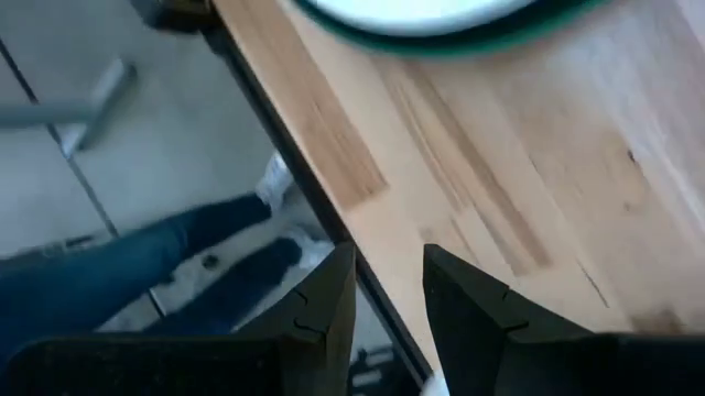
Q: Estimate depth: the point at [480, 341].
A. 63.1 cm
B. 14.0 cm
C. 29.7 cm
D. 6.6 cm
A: D.
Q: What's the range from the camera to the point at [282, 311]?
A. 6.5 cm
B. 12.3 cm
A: A.
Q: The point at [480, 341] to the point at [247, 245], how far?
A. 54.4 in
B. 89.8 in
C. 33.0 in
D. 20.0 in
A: A.
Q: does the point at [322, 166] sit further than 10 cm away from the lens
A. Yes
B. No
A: A.
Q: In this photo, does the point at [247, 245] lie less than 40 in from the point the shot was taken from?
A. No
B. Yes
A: A.
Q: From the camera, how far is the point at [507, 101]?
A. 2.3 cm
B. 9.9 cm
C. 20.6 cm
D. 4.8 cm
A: C.
